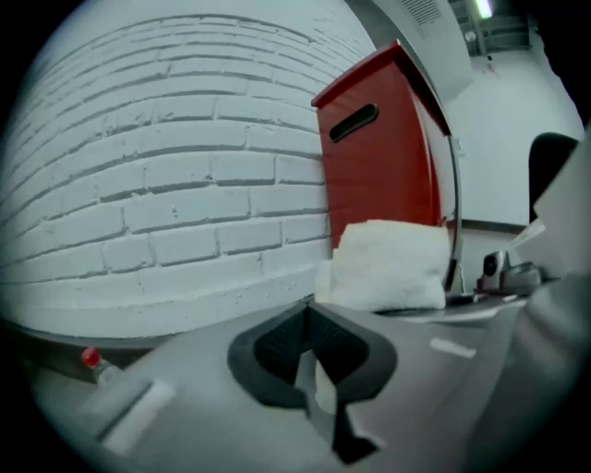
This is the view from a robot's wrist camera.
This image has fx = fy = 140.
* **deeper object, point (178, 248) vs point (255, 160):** Point (255, 160)
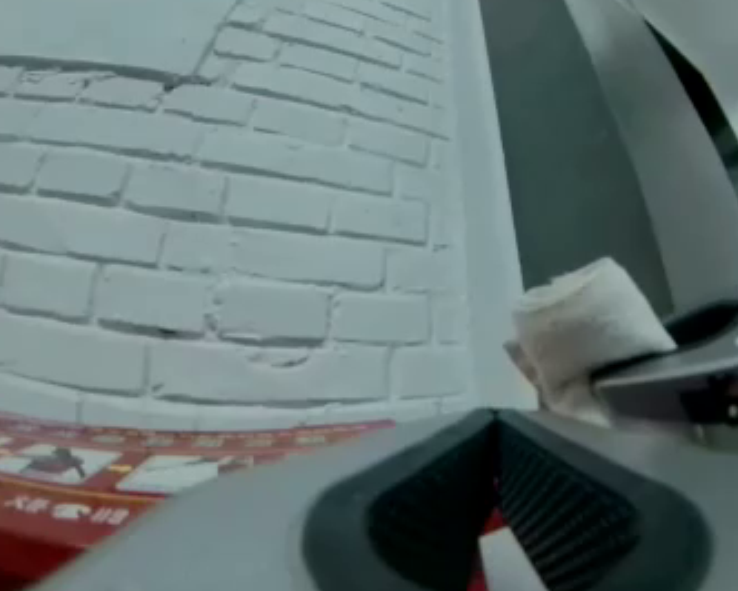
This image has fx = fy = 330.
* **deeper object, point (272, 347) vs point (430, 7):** Point (430, 7)
